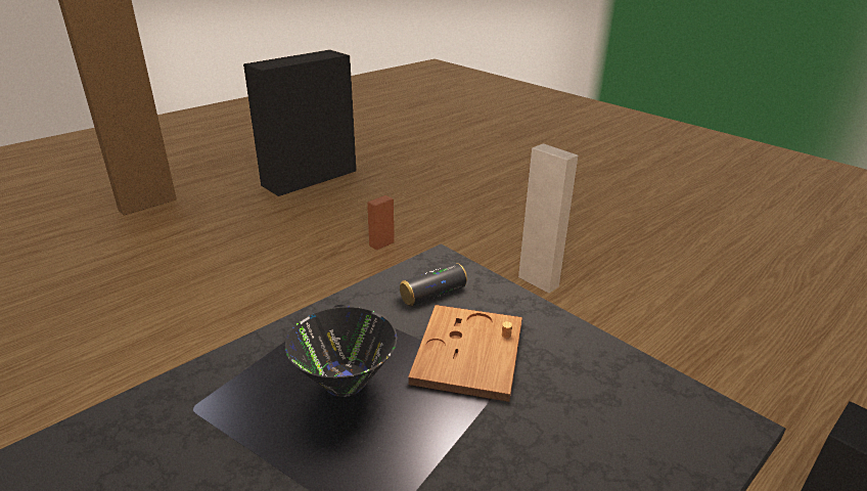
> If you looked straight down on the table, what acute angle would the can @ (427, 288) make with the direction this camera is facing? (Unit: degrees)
56°
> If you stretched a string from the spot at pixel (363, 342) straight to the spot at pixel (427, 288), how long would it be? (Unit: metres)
0.202m
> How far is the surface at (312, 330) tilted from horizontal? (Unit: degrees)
60°
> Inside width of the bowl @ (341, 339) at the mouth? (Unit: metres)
0.171m
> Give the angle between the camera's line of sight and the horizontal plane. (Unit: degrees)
30°
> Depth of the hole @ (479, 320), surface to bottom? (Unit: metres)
0.006m
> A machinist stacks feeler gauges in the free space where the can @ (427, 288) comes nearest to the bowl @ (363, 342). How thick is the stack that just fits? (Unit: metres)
0.150m
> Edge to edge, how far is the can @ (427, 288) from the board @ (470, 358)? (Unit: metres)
0.025m
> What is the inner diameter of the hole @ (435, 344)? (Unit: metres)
0.035m
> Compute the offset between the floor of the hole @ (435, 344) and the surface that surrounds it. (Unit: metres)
0.003m
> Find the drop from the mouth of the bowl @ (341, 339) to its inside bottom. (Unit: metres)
0.084m
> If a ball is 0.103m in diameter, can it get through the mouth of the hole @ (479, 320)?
No
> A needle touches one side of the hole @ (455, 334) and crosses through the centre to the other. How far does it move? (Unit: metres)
0.024m
